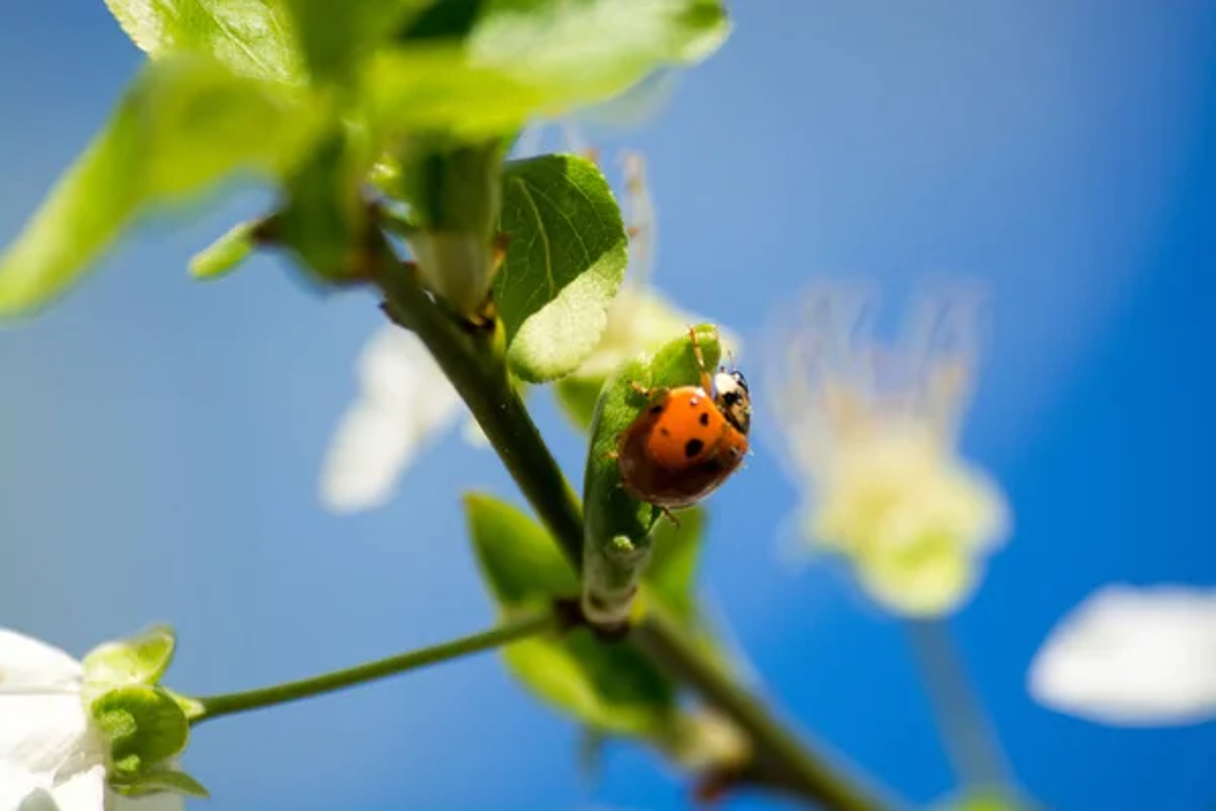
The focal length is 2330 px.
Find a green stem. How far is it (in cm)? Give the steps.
Location: (373, 670)
Edge pixels: (191, 722), (556, 621)
Size in the image = sqrt((556 - 191)**2 + (722 - 621)**2) = 379 px
True size ~ 1.4 cm
Depth = focal length * true size / size in the image = 2330 * 1.4 / 379 = 8.6 cm
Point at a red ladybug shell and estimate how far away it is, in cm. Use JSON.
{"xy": [679, 449], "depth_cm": 8.9}
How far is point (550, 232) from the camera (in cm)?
8.2
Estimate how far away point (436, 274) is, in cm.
7.8
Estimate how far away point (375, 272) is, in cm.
7.4
